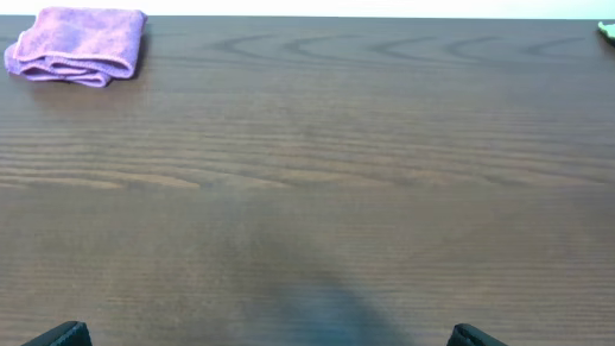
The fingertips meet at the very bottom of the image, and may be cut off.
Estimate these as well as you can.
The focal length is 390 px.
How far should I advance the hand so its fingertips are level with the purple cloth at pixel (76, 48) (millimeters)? About 363 mm
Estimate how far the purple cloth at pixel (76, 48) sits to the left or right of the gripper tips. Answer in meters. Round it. 0.20 m to the left
